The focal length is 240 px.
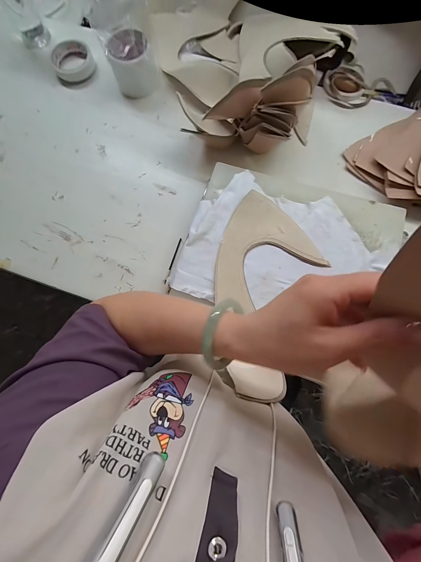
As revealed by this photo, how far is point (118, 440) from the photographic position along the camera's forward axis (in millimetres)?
173

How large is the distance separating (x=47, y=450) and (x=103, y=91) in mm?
690

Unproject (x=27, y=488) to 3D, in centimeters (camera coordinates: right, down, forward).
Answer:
(-10.3, 11.6, 13.2)

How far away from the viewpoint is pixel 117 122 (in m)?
0.52

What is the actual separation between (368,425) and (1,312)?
1.70 metres

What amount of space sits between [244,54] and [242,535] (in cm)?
73.6

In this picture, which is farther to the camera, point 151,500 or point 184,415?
point 184,415

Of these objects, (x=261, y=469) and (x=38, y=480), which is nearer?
(x=38, y=480)

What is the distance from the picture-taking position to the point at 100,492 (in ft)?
0.49

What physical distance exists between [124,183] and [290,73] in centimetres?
34.6

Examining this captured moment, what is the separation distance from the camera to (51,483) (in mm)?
139

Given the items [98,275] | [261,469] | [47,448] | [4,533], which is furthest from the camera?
[98,275]

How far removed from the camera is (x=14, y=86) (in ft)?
1.88

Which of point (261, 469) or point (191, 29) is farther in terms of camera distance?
point (191, 29)

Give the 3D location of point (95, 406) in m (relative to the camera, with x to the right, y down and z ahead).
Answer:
(-0.091, 0.099, 0.187)

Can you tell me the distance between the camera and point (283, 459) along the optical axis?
211 mm

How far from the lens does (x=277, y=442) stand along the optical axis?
22.2 centimetres

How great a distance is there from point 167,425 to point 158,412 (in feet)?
0.04

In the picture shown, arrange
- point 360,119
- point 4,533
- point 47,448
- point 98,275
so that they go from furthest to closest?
1. point 360,119
2. point 98,275
3. point 47,448
4. point 4,533

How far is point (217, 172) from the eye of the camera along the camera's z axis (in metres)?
0.44

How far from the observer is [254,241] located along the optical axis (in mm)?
404

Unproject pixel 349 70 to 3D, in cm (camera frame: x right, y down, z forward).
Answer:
(31.3, -47.4, 53.4)

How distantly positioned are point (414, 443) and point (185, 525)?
0.596ft
